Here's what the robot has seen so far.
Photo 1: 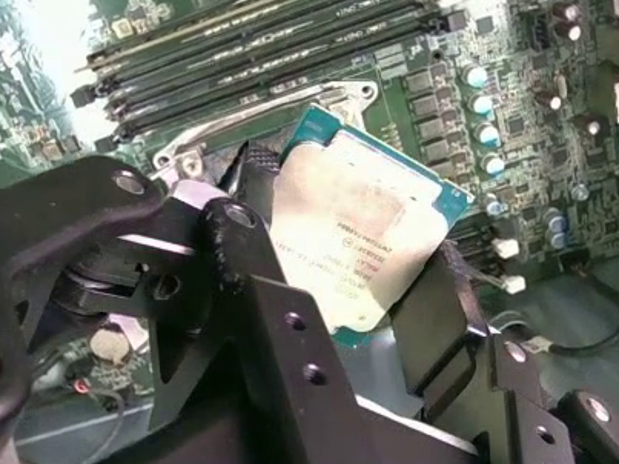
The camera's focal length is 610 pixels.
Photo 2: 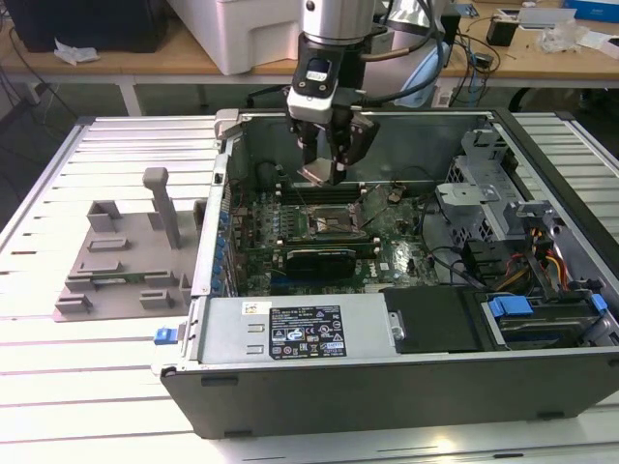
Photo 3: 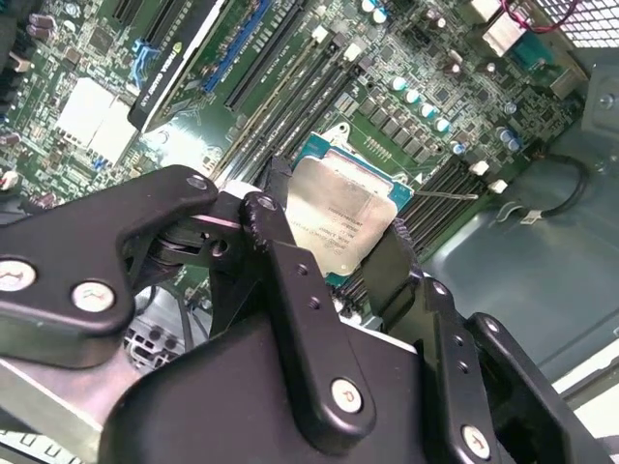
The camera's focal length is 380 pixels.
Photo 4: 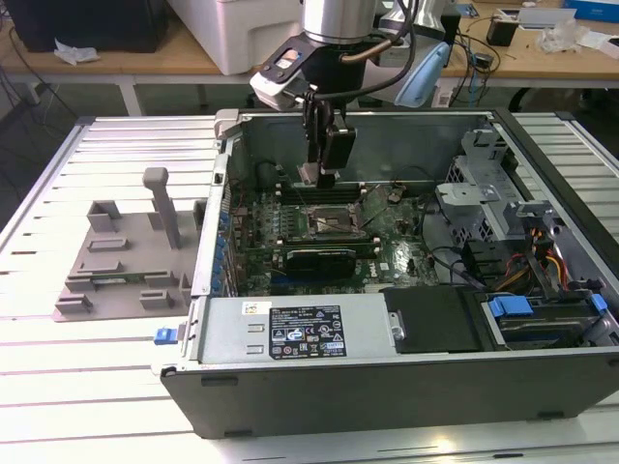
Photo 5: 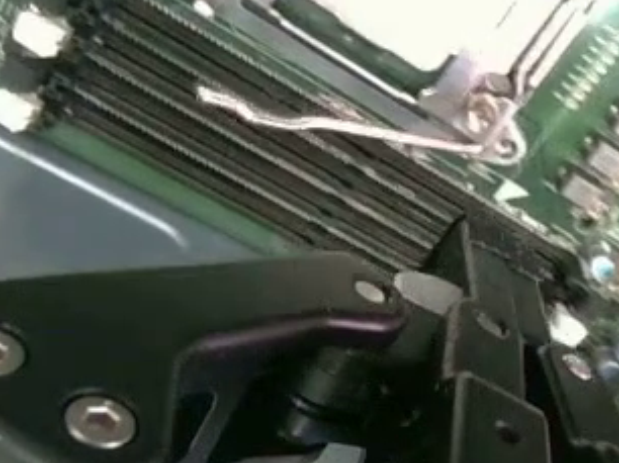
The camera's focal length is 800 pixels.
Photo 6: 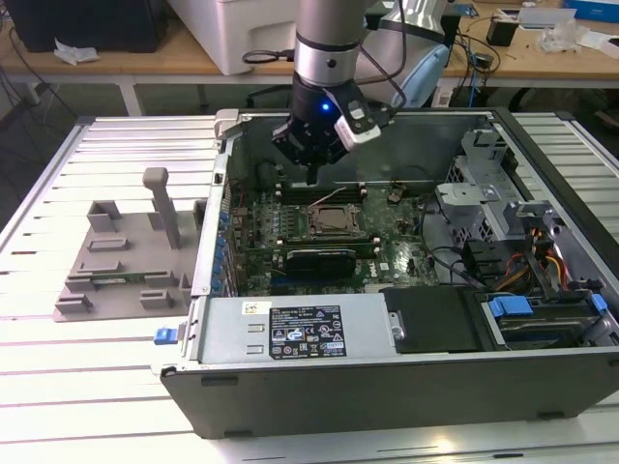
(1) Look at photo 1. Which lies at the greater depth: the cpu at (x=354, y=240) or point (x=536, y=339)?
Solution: point (x=536, y=339)
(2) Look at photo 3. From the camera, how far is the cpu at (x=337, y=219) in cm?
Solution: 14.7 centimeters
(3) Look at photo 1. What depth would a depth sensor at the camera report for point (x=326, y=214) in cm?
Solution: 14.5 centimeters
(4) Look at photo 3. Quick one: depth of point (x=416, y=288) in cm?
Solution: 12.5 centimeters
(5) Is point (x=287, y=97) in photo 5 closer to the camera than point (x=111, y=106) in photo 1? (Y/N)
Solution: Y
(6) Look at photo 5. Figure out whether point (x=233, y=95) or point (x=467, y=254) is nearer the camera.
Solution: point (x=467, y=254)
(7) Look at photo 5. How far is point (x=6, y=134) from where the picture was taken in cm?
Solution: 21.6 centimeters
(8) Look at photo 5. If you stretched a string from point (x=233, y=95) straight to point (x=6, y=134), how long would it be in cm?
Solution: 5.8 centimeters
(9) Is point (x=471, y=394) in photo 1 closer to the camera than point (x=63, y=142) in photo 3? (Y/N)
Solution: Y
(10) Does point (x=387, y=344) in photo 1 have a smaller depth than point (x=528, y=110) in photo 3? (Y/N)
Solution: N
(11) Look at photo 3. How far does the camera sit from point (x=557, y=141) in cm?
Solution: 26.4 centimeters
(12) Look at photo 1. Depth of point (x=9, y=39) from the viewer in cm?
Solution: 25.1 centimeters
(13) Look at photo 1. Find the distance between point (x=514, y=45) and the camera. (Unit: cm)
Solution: 25.8 centimeters
